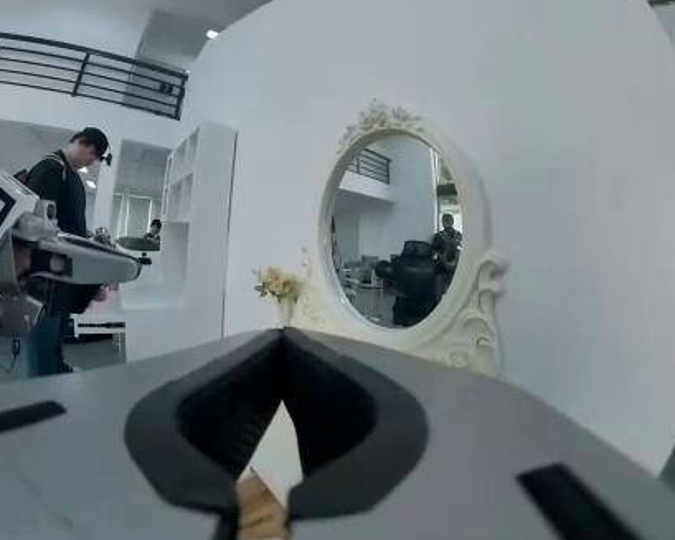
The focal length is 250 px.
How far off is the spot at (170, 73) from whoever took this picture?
2.415 m.
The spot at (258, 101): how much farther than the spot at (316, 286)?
0.220 m.
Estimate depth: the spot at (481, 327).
0.540 m.
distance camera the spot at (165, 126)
2.375 m.
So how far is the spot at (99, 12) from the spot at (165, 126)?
2.434 m.
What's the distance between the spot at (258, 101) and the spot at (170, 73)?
3.132 m.
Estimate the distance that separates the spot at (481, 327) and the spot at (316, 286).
0.515 m.
